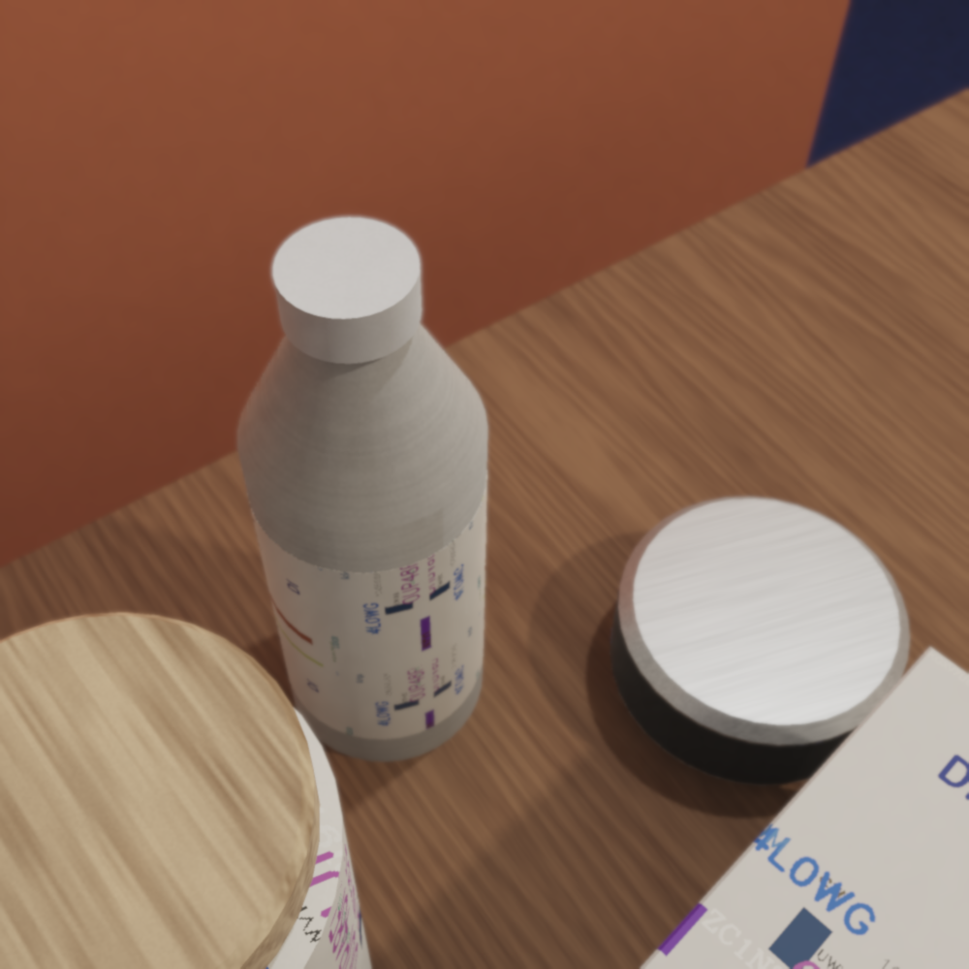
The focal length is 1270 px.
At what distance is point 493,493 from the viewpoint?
436 mm

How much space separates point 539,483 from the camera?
43.9 cm

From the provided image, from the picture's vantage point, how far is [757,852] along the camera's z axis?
0.876ft

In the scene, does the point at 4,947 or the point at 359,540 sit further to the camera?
the point at 359,540

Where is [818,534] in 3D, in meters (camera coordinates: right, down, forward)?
(0.101, 0.015, 0.384)

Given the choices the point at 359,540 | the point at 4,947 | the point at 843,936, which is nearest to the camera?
the point at 4,947

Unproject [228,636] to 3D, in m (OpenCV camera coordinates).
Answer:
(-0.081, 0.048, 0.401)

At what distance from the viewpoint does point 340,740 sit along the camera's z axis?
37.0 centimetres

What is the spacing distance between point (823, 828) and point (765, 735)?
0.076 m

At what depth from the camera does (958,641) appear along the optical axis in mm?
403

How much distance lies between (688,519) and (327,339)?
16.7 cm

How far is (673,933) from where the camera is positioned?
0.257 m

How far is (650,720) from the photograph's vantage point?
0.369 metres

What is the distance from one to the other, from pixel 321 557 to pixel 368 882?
11.2cm

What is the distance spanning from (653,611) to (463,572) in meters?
0.076

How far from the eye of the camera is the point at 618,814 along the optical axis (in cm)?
36.6

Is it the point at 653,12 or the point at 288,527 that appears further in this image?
the point at 653,12

